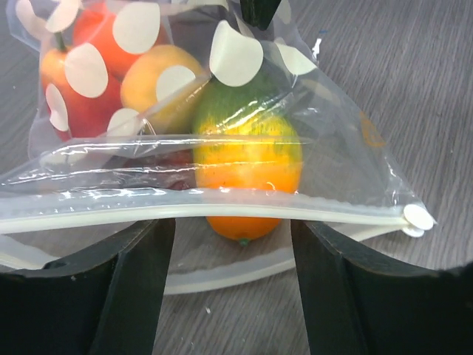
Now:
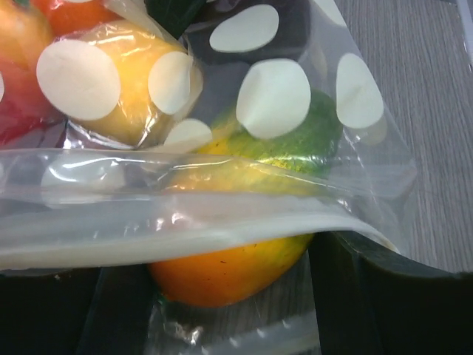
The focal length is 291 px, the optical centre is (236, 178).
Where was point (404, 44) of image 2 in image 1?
out of view
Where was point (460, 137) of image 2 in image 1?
out of view
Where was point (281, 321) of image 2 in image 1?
on the gripper
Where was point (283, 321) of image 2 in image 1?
on the gripper
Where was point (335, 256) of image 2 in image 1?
on the gripper
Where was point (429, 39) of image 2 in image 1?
out of view
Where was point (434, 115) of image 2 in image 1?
out of view
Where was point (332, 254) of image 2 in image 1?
on the gripper
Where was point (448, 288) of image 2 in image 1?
on the gripper
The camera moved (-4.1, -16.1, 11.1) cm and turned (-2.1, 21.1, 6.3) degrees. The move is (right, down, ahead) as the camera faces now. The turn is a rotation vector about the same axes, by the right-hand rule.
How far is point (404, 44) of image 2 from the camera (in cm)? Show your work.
In image 1: out of view, so can't triangulate
Depth by eye ≈ 24.2 cm
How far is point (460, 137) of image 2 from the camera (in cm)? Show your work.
In image 1: out of view, so can't triangulate
Depth by eye ≈ 20.0 cm
